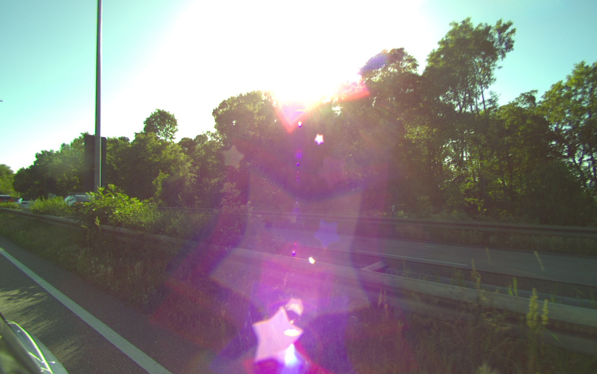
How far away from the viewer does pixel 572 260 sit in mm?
8431

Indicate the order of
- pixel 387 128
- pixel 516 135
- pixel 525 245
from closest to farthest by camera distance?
pixel 525 245, pixel 387 128, pixel 516 135

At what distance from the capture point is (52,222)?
1052 cm

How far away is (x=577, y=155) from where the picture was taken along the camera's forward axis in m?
47.3

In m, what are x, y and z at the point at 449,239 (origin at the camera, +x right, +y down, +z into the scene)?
(5.40, 1.83, 11.64)

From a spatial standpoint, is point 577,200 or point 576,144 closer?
point 577,200

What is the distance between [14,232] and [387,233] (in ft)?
45.5

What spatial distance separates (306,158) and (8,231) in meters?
13.7

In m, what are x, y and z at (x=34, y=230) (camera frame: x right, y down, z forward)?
(-9.01, 1.43, 10.94)

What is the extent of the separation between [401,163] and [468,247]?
58.2 feet

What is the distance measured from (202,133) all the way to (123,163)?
30.6m

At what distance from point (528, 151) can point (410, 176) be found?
36628mm

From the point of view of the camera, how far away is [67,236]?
865 cm

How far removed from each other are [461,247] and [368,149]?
632 inches

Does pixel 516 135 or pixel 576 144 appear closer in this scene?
pixel 576 144

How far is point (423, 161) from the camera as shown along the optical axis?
27.6m

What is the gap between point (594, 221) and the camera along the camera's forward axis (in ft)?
38.0

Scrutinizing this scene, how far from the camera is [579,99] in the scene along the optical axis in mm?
39110

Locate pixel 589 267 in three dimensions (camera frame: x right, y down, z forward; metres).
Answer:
(6.83, 1.82, 7.70)

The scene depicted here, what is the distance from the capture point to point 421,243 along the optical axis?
11.6 metres

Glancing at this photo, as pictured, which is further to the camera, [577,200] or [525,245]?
[577,200]

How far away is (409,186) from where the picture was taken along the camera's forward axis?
89.3ft

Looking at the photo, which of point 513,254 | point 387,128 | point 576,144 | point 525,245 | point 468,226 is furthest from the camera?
point 576,144
